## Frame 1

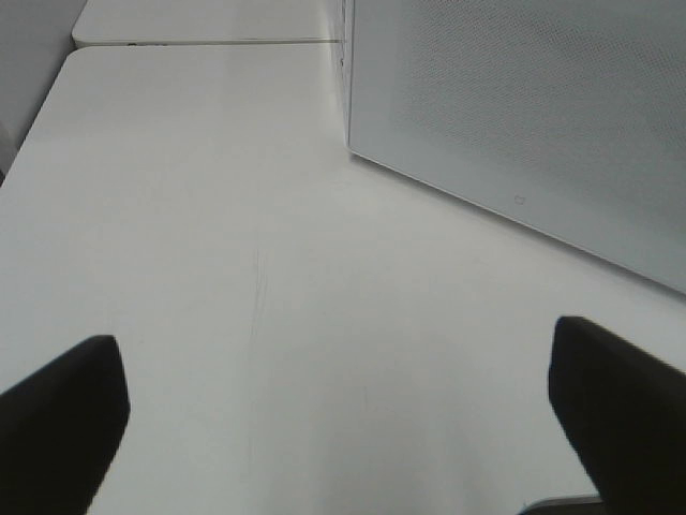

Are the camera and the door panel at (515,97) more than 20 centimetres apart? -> yes
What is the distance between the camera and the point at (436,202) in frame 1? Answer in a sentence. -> It's about 48.4 centimetres away.
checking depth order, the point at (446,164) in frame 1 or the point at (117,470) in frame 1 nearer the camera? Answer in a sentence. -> The point at (117,470) in frame 1 is nearer.
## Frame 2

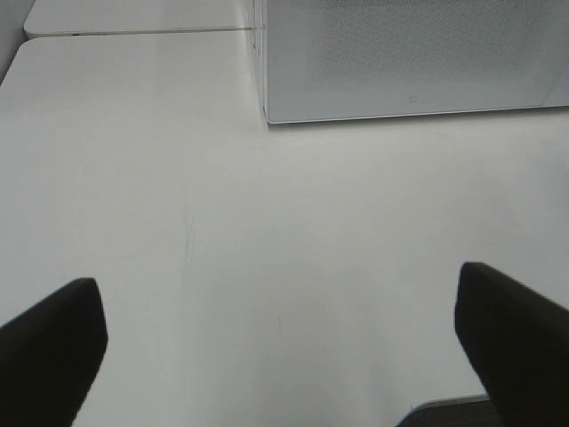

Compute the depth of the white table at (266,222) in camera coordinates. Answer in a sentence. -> That's 45.8 centimetres.
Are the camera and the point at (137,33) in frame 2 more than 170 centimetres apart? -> no
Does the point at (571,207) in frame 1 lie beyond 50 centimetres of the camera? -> no
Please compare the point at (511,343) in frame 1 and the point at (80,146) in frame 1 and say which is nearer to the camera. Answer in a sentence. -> The nearer one is the point at (511,343) in frame 1.
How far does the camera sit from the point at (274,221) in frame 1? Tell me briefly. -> About 47.6 centimetres from the camera.
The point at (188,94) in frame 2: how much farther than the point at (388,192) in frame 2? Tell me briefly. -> Around 11.3 centimetres, I think.
